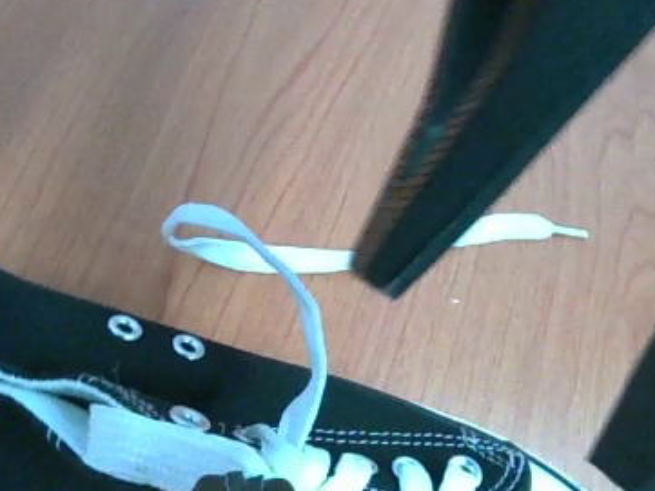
Input: Need depth of the surface at (254, 102) from the camera. I need it in millimetres.
Output: 274
Input: Tell which is farther away: the surface at (184, 348) or the surface at (356, 147).
Output: surface at (356, 147)
Input: Where along the depth axis is the surface at (20, 48), counting from the camera (millimetres)?
Output: 244
Input: Depth to the surface at (459, 211), please. I need it in millimetres.
Output: 91
Input: So which is further, the surface at (432, 328) or the surface at (608, 11)?
Output: surface at (432, 328)
